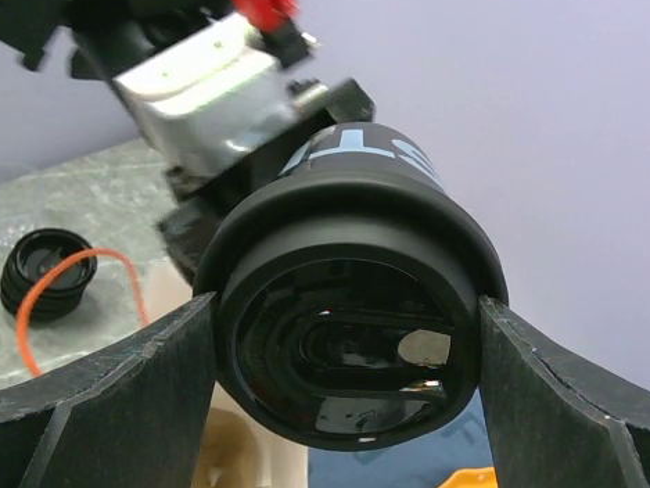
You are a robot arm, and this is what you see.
the camera and the point at (54, 4) less than 9.5 centimetres apart?
=> No
What's the difference between how far the point at (553, 205) is and how far the point at (144, 343) is from the camera? Don't use digits.
=> Sixty centimetres
Is the point at (624, 118) more in the foreground than the point at (553, 287)?
=> Yes
Find which of the point at (401, 251) and the point at (507, 167) lies farther from the camera.
=> The point at (507, 167)
Between the point at (553, 205) and the point at (624, 118), how far is it? Don't use digits.
=> Fifteen centimetres
